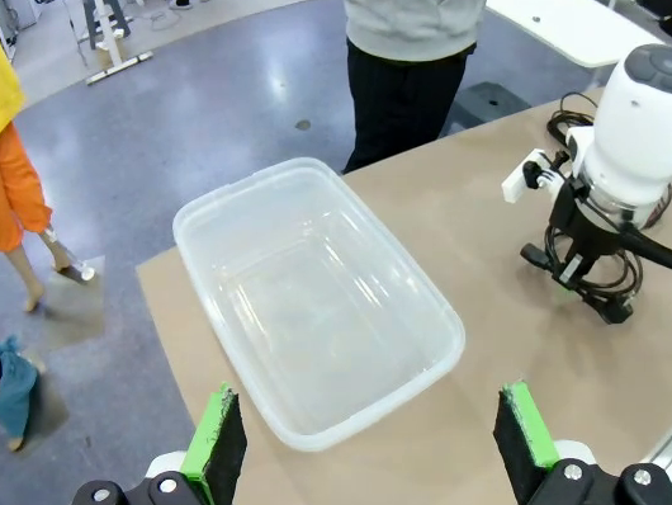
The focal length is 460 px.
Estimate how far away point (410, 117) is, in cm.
101.1
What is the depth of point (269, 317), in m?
0.568
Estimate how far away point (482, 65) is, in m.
2.454
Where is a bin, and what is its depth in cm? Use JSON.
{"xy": [315, 301], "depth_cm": 58.3}
